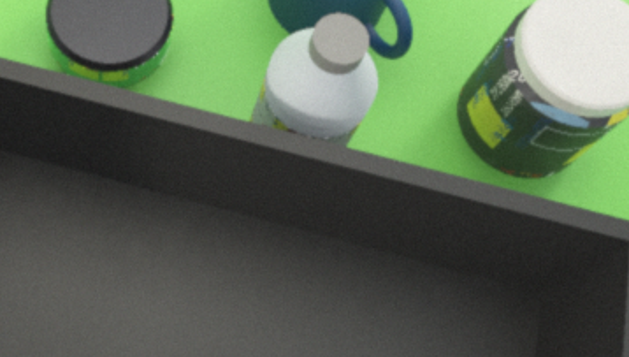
**i need the depth for point (x=520, y=69)
Measure in inches.**
24.1

**what depth is the bottle at (x=320, y=81) at
Measure in inches.**
21.7

**I want to know how far the jar at (x=557, y=81) is from the camera. Measure in inches.**
23.6

